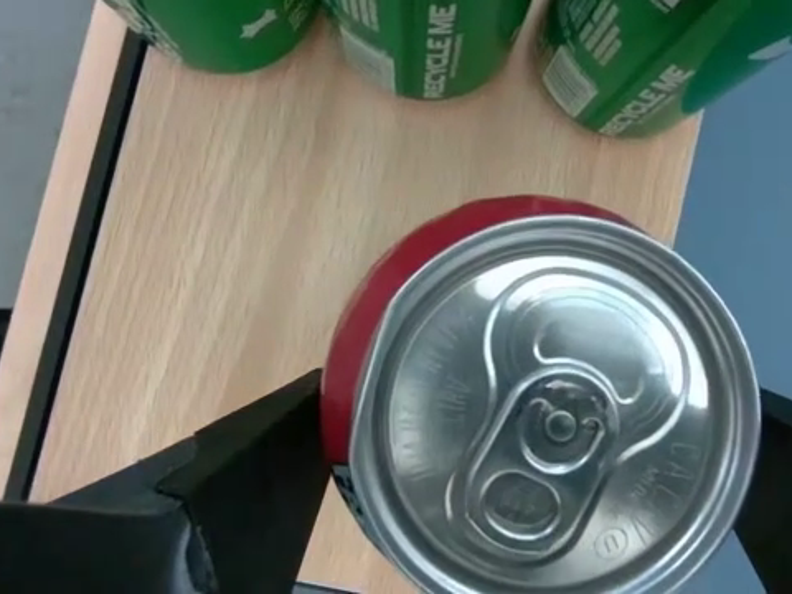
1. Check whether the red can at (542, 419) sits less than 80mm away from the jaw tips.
Yep.
